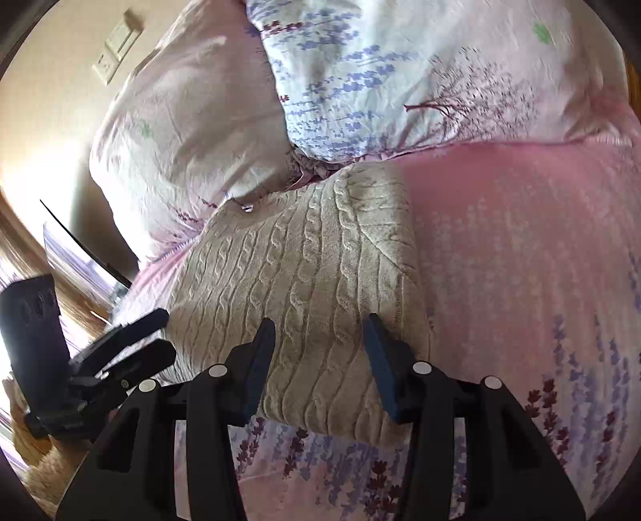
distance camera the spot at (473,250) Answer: 14.1 centimeters
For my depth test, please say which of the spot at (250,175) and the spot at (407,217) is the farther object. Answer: The spot at (250,175)
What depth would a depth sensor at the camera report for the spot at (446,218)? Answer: 16.9 centimeters
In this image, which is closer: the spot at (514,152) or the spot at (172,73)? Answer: The spot at (514,152)
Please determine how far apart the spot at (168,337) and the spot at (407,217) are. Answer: 20.2 centimeters
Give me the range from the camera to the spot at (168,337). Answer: 16.9 centimeters
